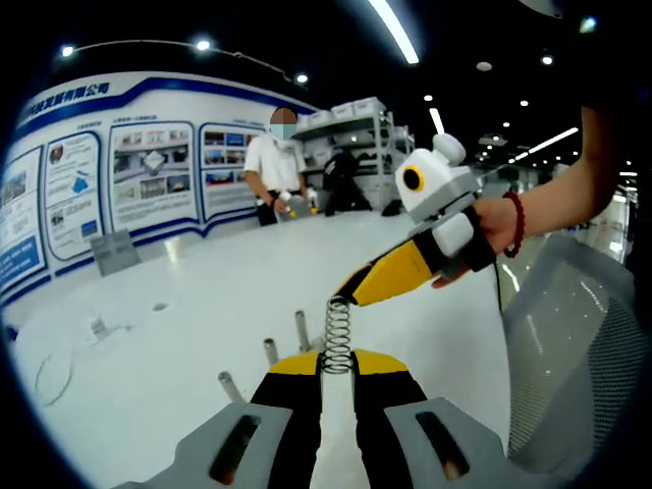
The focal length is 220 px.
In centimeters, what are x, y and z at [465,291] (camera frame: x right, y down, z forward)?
(26.4, 8.3, 36.2)

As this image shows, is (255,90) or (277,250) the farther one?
(255,90)

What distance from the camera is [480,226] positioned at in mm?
174

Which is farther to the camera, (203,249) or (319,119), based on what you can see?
(319,119)

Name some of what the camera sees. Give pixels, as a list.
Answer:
- spring (336, 330)

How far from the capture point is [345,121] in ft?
7.218

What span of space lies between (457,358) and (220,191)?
98.34 inches

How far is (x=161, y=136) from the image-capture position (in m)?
1.380

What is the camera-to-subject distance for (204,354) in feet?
0.792

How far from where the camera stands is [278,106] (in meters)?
2.575

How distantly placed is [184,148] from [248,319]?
2200 mm

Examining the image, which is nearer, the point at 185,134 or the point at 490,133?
the point at 185,134

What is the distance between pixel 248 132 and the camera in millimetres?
2266

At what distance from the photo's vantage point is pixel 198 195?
190.3 centimetres

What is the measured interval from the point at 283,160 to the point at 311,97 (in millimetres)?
2544

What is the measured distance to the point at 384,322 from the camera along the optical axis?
1.013ft

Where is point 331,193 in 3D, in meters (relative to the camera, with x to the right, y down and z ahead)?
(0.005, -0.668, 2.494)

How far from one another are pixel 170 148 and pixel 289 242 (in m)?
1.827
